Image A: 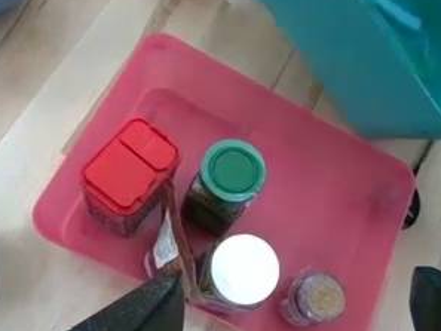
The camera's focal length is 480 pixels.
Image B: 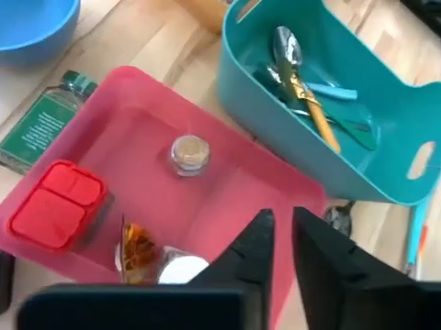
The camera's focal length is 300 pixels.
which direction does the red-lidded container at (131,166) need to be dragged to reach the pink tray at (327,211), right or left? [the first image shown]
right
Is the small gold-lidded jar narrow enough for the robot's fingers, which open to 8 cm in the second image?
yes
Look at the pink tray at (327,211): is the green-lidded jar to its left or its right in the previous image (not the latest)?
left
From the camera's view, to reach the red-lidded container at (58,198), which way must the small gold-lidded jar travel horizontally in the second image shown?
left
